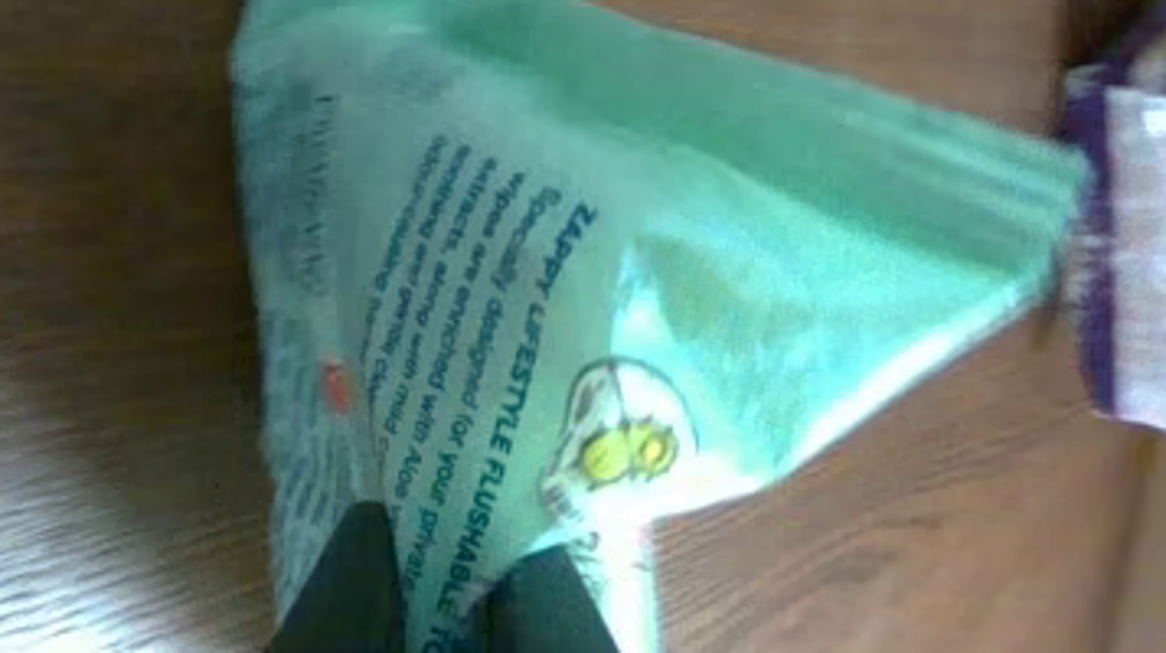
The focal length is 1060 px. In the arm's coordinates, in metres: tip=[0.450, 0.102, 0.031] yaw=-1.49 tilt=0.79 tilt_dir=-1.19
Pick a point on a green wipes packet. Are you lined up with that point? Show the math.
Green wipes packet: pixel (501, 125)
Going straight down, the gripper lands at: (196, 421)
Offset right in the picture ~ 0.007 m
Offset up in the picture ~ 0.039 m
Picture right, in the arm's axes = (cos(yaw), sin(yaw)) = (cos(-1.49), sin(-1.49)) = (0.081, -0.997)
Picture up, in the arm's axes = (-sin(yaw), cos(yaw)) = (0.997, 0.081)
Move = offset right * picture right + offset up * picture up = 0.007 * (0.081, -0.997) + 0.039 * (0.997, 0.081) = (0.039, -0.004) m
Goal = tip + move = (0.450, 0.102) + (0.039, -0.004) = (0.489, 0.098) m
Distance to move = sqrt(0.039**2 + (-0.004)**2) = 0.039 m
Lined up (within 0.02 m)? 0.039 >= 0.02, so no
